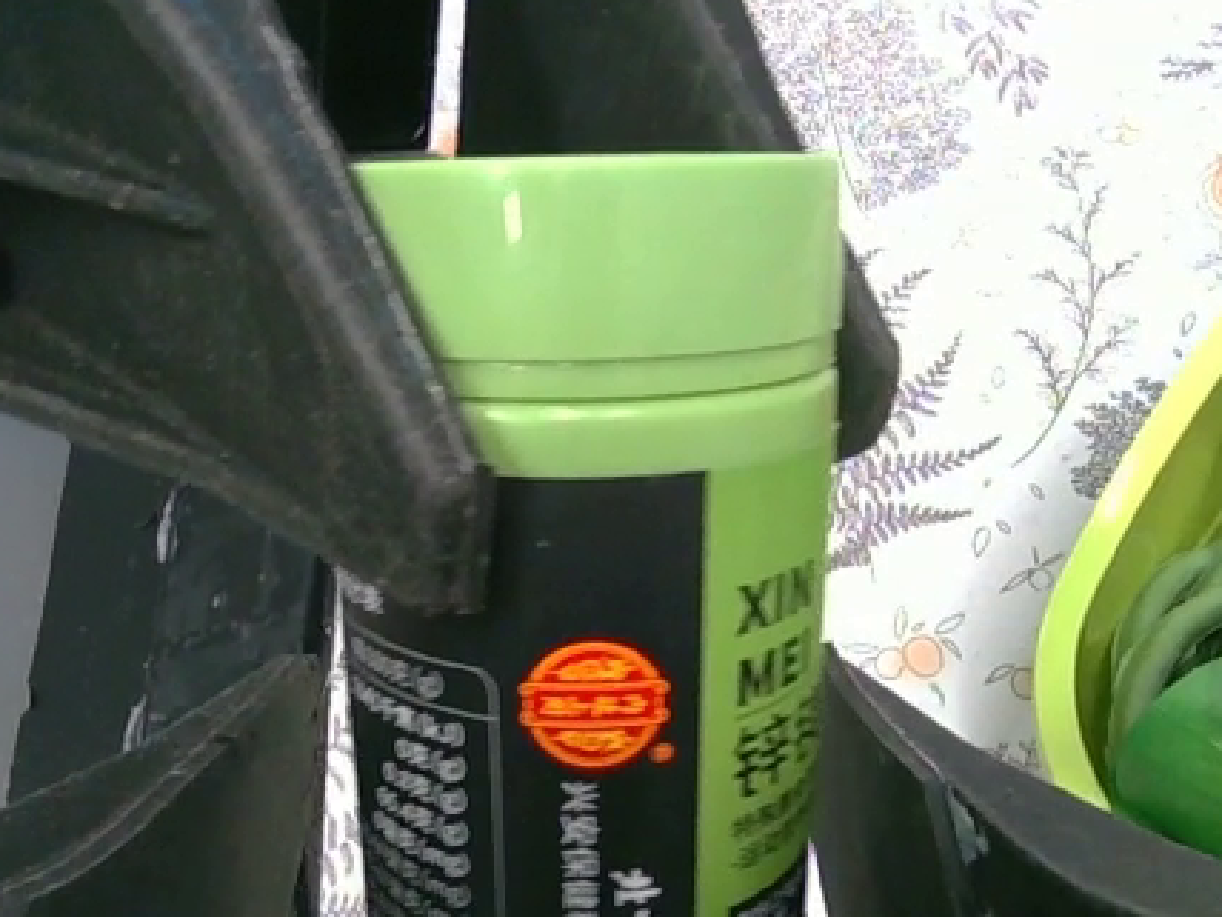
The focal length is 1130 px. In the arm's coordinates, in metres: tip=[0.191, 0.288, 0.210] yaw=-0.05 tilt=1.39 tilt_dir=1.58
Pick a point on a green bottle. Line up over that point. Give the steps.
Green bottle: pixel (589, 749)
Spot straight below the gripper: (558, 679)
Offset right in the image ≈ 0.017 m
Offset up in the image ≈ -0.025 m
Image right, in the arm's axes = (cos(yaw), sin(yaw)) = (cos(-0.05), sin(-0.05)) = (0.999, -0.050)
Image up, in the arm's axes = (-sin(yaw), cos(yaw)) = (0.050, 0.999)
Move = offset right * image right + offset up * image up = 0.017 * (0.999, -0.050) + (-0.025) * (0.050, 0.999) = (0.016, -0.026) m
Target = tip + move = (0.191, 0.288) + (0.016, -0.026) = (0.207, 0.262) m
Distance to move = sqrt(0.016^2 + (-0.026)^2) = 0.031 m
Lined up to begin with (within 0.02 m)? 0.031 >= 0.02, so no
